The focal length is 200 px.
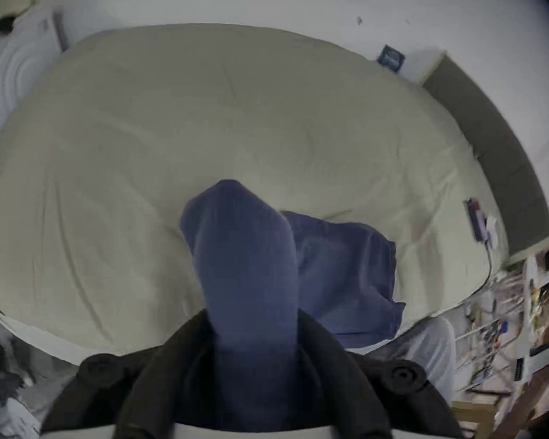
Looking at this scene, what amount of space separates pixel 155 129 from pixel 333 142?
32.7 cm

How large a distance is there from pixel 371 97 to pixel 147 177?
25.21 inches

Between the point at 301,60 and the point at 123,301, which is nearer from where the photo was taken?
the point at 123,301

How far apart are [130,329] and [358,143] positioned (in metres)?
0.499

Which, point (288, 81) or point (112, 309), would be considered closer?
point (112, 309)

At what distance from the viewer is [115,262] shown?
0.193 metres

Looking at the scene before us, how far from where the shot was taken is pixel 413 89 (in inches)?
28.78

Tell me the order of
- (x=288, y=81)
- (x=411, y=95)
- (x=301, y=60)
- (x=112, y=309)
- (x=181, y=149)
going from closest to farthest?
1. (x=112, y=309)
2. (x=181, y=149)
3. (x=288, y=81)
4. (x=301, y=60)
5. (x=411, y=95)

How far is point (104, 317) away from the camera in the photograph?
0.165 metres

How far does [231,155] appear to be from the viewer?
0.289m

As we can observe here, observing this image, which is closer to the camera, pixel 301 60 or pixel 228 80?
pixel 228 80

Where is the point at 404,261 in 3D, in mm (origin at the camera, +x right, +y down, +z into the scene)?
(239, 78, 318)

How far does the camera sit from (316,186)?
0.309 metres

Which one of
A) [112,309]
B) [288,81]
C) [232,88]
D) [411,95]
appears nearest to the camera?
[112,309]

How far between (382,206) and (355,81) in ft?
1.535

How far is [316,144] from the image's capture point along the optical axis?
346mm

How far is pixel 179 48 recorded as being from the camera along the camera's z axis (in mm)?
393

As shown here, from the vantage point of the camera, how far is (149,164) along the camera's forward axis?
248 millimetres

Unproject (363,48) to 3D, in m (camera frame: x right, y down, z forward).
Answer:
(0.522, -0.923, 0.767)

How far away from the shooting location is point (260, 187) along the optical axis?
0.921ft

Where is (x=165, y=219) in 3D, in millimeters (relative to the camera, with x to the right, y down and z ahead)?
(-138, 1, 230)

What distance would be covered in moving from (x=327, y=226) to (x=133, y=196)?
0.277 metres

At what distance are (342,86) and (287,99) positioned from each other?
237mm
